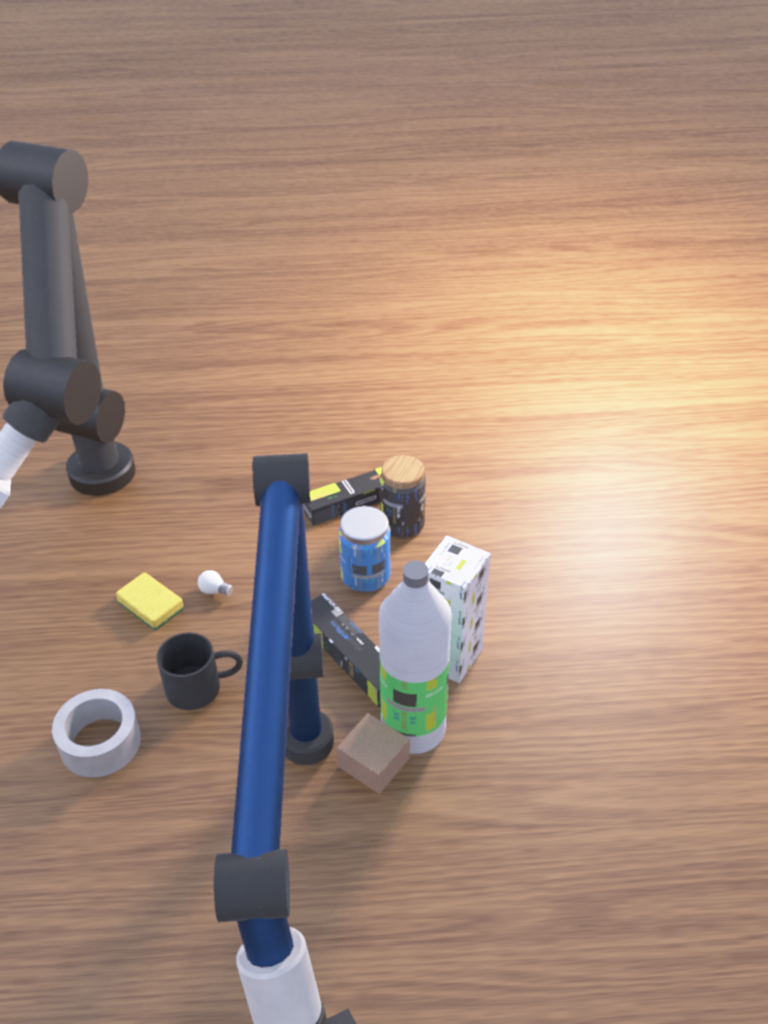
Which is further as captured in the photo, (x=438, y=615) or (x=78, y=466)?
(x=78, y=466)

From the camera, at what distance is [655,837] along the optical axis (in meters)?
1.290

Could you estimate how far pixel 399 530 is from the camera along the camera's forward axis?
1.658m

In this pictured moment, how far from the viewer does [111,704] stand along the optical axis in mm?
1398

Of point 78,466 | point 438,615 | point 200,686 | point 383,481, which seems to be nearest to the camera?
point 438,615

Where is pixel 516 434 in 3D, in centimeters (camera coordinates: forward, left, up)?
(186.5, -23.9, 14.0)

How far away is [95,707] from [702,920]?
81.7 cm

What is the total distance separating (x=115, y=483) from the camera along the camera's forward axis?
1.749 metres

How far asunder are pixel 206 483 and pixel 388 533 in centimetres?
39.8

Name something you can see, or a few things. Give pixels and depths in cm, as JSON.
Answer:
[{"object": "jar", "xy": [364, 549], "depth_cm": 152.2}, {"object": "bulb", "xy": [213, 584], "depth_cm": 157.0}]

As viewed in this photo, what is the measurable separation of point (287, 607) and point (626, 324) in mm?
1333

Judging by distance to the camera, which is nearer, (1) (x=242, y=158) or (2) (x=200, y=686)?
(2) (x=200, y=686)

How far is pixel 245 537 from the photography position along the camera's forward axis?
1682 millimetres

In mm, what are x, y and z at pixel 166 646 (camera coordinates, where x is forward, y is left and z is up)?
(1433, 301, -186)

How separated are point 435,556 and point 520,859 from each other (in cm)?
39.3

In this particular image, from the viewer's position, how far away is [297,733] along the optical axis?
1.345 metres

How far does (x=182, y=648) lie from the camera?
1457mm

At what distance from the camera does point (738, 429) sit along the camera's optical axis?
6.129 feet
